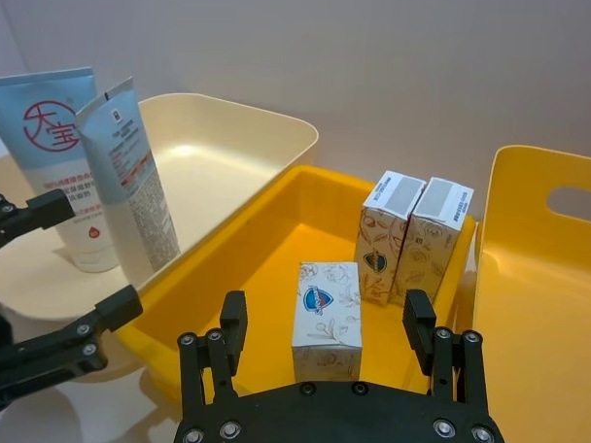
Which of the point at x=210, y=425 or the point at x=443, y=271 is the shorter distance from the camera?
The point at x=210, y=425
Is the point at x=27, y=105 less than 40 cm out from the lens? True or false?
True
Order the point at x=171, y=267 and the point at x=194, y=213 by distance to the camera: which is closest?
The point at x=171, y=267
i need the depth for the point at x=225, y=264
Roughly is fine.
Roughly 31 cm
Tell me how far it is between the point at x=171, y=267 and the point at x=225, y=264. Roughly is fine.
Roughly 5 cm
